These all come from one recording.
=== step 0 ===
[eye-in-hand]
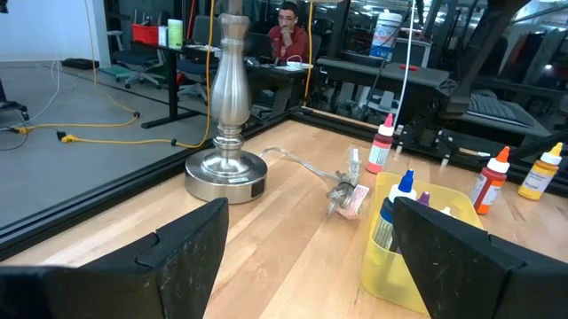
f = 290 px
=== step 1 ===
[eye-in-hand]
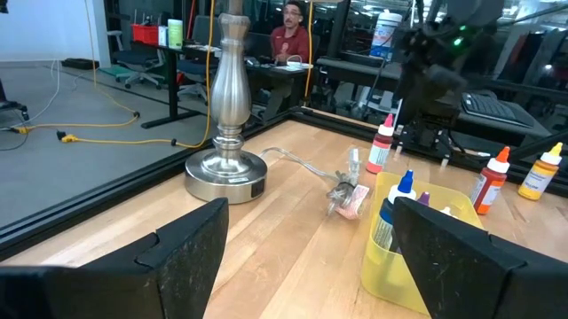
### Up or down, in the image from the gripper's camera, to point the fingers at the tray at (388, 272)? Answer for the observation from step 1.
down

